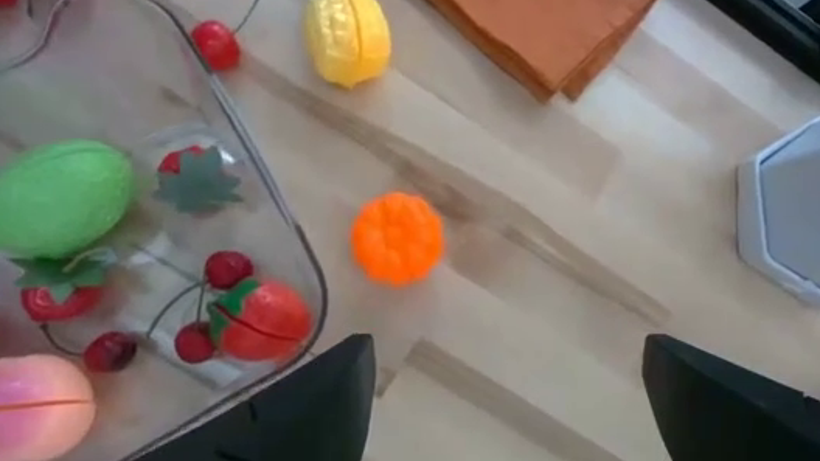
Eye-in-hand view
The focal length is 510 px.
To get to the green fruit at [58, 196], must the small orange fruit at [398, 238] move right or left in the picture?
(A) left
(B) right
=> (A)
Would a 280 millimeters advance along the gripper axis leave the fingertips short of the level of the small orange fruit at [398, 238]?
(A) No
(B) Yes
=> (A)
